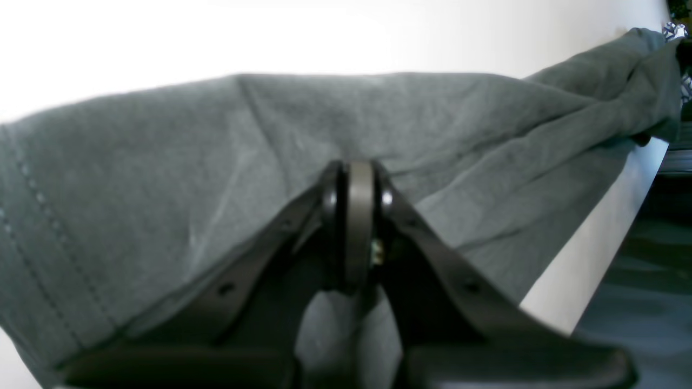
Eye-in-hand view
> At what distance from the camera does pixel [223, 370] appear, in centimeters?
3.9
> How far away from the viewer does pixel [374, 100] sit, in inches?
4.7
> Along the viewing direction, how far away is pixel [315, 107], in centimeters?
10.8
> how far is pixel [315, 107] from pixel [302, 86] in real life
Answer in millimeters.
9
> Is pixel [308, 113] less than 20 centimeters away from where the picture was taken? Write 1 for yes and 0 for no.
1
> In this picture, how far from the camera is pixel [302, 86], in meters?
0.106
